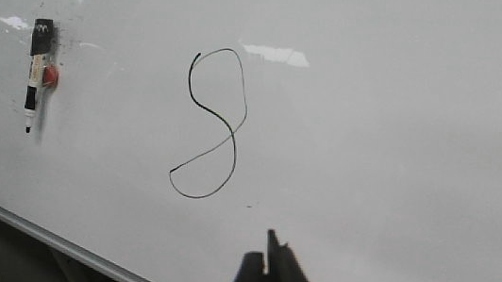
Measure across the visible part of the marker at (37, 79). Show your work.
True size ≈ 12.5 cm
Edge pixels: (33, 117), (44, 19)
Size in the image = √((44 − 33)² + (117 − 19)²) = 99 px
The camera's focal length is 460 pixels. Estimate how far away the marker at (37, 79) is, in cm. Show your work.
Distance = focal length × true size / size in the image = 460 × 12.5 / 99 = 58.1 cm
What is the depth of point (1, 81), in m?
0.637
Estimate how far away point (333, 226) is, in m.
0.394
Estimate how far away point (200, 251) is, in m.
0.479
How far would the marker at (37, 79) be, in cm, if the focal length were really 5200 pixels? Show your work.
Distance = focal length × true size / size in the image = 5200 × 12.5 / 99 = 656.6 cm
